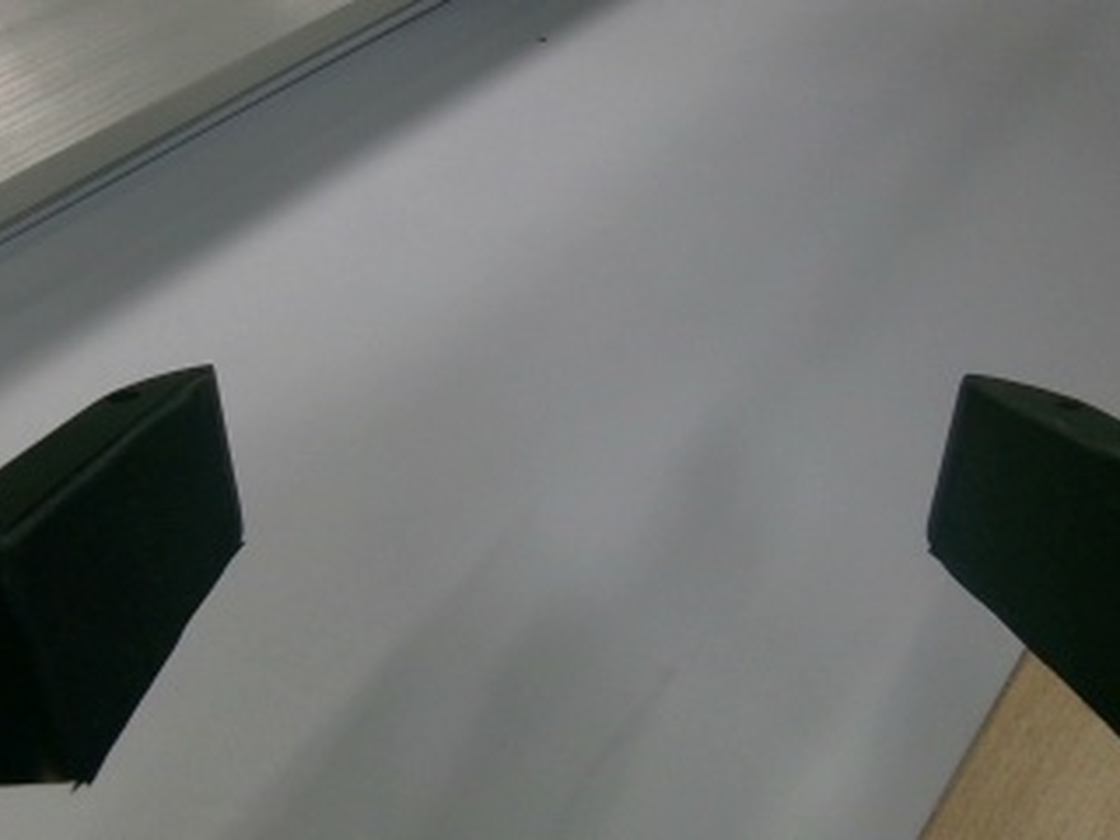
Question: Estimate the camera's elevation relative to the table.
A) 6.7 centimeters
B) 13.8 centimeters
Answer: B

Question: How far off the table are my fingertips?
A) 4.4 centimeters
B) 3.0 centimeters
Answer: A

